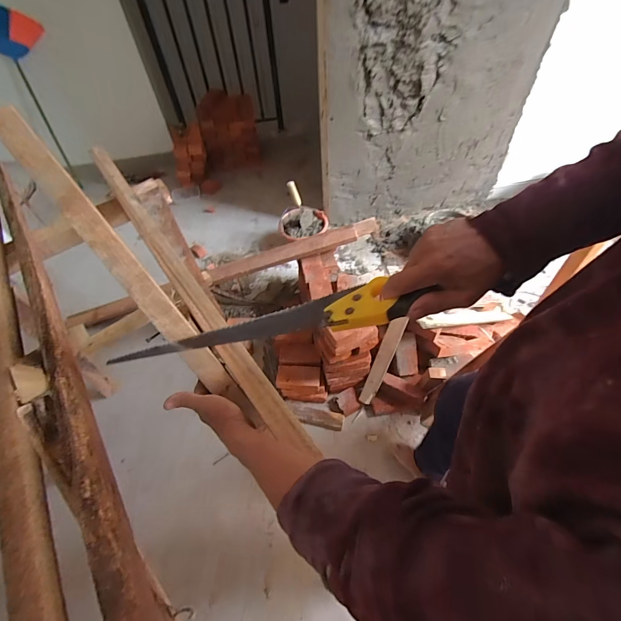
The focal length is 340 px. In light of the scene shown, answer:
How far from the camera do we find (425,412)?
1144mm

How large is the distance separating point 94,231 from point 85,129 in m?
2.118

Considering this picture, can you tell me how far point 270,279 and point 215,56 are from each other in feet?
4.280

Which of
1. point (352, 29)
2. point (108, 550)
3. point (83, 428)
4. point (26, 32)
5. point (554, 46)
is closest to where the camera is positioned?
point (108, 550)

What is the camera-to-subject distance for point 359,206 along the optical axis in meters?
1.787

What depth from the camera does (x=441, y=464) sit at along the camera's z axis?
0.925 m

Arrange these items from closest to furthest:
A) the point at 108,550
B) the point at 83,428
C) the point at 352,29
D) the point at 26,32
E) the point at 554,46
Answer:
the point at 108,550 → the point at 83,428 → the point at 352,29 → the point at 554,46 → the point at 26,32

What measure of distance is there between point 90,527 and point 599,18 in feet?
7.137

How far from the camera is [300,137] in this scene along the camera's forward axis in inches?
84.16

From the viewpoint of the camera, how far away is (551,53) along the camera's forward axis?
4.558 feet

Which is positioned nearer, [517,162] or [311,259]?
[311,259]

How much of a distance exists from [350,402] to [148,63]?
1.964 metres

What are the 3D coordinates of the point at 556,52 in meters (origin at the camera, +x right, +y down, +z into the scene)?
(0.994, -1.043, 1.389)

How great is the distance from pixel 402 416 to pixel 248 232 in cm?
125.2

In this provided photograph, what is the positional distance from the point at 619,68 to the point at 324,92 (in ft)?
4.306

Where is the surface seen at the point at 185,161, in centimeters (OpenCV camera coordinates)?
(-72.2, -86.3, 199.5)

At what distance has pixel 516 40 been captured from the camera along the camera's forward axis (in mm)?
1315

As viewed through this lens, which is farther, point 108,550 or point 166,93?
point 166,93

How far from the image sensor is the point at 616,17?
1.346 m

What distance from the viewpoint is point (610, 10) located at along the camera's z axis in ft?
4.349

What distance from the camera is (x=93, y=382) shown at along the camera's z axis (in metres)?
1.297

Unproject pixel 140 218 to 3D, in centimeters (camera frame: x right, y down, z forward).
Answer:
(-35.5, -19.3, 71.9)

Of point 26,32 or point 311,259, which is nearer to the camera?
point 311,259
